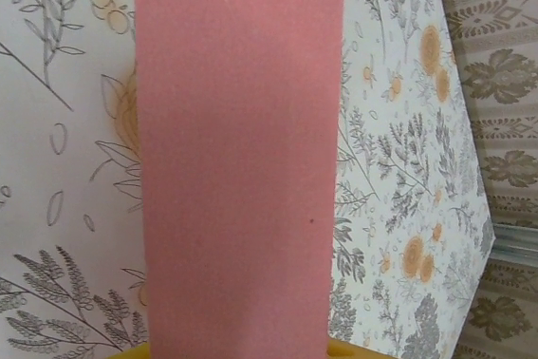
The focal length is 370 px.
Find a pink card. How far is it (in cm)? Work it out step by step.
Location: (239, 59)
Endpoints: (144, 210), (333, 210)
Span in the image = 333 - 144 = 189 px
Physical span ≈ 2.8 cm
Depth = focal length · physical span / span in the image = 370 · 2.8 / 189 = 5.5 cm
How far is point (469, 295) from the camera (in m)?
0.478
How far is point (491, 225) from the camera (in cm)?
50.6
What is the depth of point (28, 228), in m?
0.128
